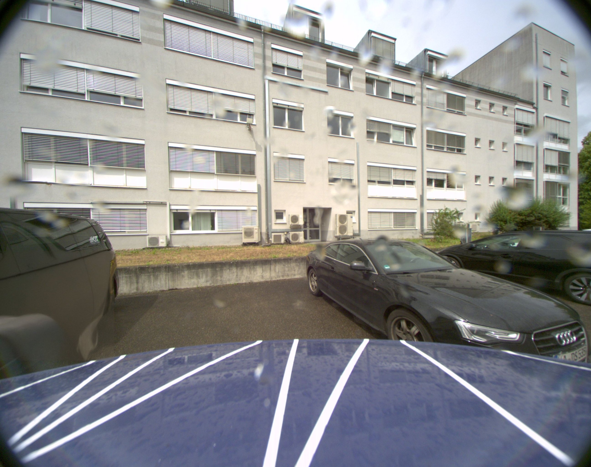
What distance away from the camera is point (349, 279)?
3.13 metres

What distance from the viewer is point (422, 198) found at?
593 inches

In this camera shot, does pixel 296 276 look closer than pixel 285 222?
Yes

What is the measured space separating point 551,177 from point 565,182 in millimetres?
1813

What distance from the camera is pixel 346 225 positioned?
12.6m

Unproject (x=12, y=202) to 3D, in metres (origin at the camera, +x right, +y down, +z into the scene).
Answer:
(-11.45, -1.33, 8.35)

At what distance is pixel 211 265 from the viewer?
6.15 meters

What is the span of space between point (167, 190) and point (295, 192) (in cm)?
655

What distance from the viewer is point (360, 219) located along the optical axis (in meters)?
13.5

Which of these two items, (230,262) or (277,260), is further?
(277,260)

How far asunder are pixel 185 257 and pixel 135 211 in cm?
410

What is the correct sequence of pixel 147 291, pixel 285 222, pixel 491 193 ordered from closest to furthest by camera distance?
pixel 147 291 → pixel 285 222 → pixel 491 193

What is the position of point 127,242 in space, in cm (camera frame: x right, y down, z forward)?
(-776, 29, 952)

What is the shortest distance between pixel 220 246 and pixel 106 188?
5583 mm

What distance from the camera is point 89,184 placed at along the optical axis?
9245 mm

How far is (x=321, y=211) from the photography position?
14.2 meters

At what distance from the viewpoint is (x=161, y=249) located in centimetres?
975

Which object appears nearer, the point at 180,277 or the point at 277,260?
the point at 180,277

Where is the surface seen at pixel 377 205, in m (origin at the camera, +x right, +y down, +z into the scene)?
(5.45, -2.05, 13.94)

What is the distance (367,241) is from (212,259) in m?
10.0

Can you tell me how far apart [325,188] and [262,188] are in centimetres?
390

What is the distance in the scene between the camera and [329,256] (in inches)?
183

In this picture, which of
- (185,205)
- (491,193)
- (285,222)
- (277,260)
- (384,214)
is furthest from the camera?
(491,193)
